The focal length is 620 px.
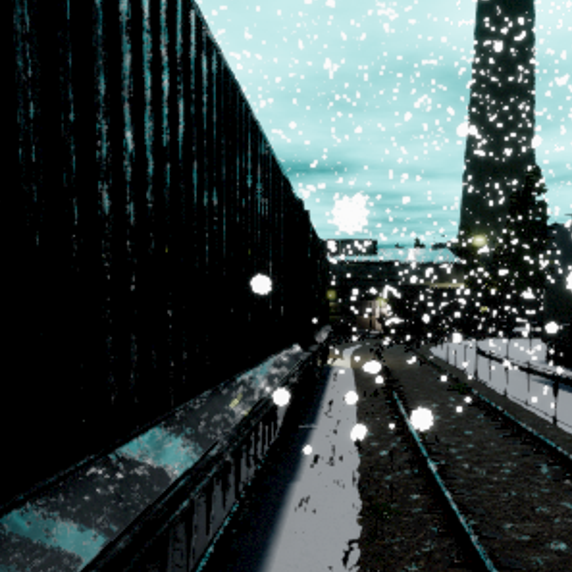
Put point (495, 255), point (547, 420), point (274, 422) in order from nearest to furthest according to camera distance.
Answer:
point (274, 422)
point (547, 420)
point (495, 255)

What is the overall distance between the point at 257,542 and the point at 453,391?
1187 cm

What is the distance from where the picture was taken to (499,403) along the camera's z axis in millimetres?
14563

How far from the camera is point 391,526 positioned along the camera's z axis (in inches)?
243

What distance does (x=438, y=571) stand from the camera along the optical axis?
492 cm

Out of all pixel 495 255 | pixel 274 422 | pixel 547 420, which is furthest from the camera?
pixel 495 255

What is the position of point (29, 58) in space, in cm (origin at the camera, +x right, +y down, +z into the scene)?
(-76, -66, 212)

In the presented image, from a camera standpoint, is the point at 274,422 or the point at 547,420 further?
the point at 547,420

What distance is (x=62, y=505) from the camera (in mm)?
1972

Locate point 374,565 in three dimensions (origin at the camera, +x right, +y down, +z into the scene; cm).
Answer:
(81, 258, 528)

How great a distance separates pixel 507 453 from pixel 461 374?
12.8 m

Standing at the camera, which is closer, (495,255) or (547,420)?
(547,420)

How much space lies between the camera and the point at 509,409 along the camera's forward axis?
1370 cm

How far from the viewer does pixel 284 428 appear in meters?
8.48

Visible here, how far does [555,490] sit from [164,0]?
680cm

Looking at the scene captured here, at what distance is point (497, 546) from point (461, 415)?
300 inches

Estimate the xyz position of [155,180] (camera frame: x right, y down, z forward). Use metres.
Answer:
(-0.64, -0.50, 3.37)

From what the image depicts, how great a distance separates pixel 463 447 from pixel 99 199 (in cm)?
856

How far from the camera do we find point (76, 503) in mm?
2039

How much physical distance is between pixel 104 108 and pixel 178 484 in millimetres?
1627

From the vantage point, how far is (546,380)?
2355 cm

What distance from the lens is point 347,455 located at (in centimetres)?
951
